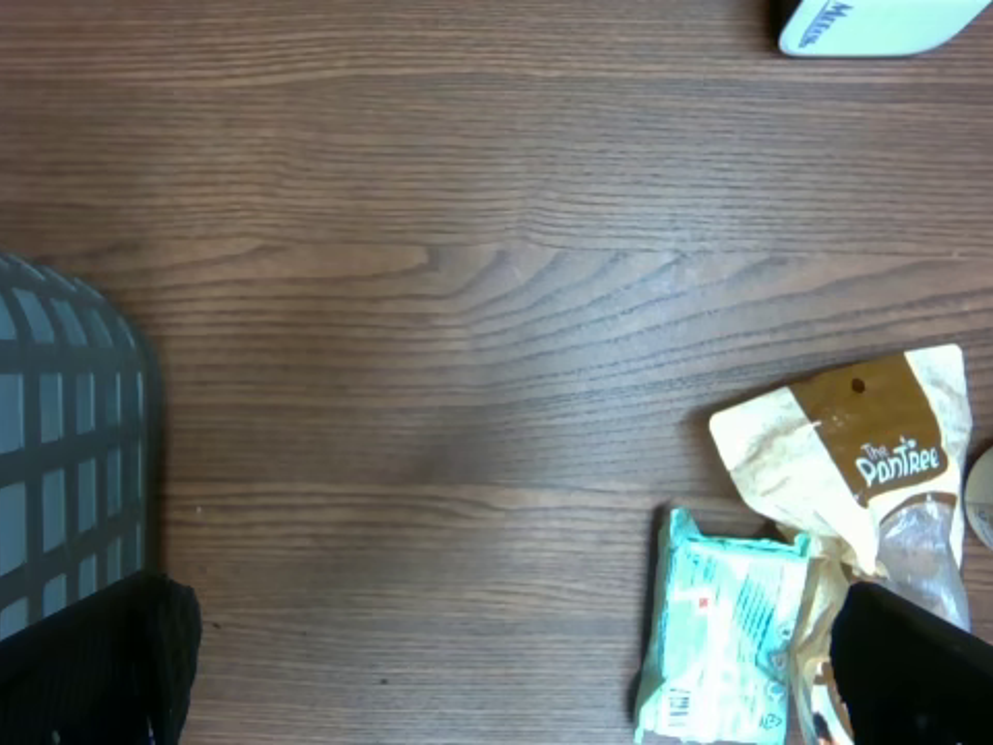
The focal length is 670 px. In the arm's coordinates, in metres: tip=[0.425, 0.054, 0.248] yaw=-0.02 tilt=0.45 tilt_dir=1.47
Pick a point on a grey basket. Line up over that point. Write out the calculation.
Grey basket: pixel (1, 373)
Spot straight below the gripper: (485, 437)
Offset right in the image ~ -0.146 m
Offset up in the image ~ 0.032 m
Image right, in the arm's axes = (cos(yaw), sin(yaw)) = (cos(-0.02), sin(-0.02)) = (1.000, -0.020)
Image up, in the arm's axes = (-sin(yaw), cos(yaw)) = (0.020, 1.000)
Move = offset right * image right + offset up * image up = -0.146 * (1.000, -0.020) + 0.032 * (0.020, 1.000) = (-0.145, 0.035) m
Goal = tip + move = (0.425, 0.054) + (-0.145, 0.035) = (0.280, 0.089) m
Length of the move = sqrt((-0.145)**2 + 0.035**2) = 0.149 m
Lined up before moving (within 0.02 m)? 0.149 >= 0.02, so no
